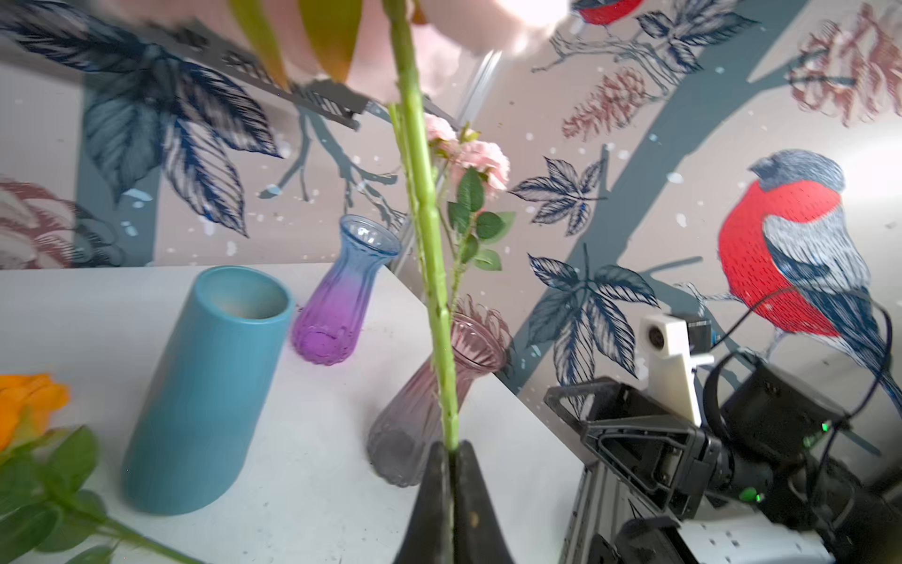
Q1. Keeping the pink vase at (405, 429) where it is, which way must the blue cylinder vase at (186, 453) be moved to reach it, right or left?
A1. right

Q2. Does the pink vase at (405, 429) lie closer to the camera than the blue cylinder vase at (186, 453), or farther from it?
A2. farther

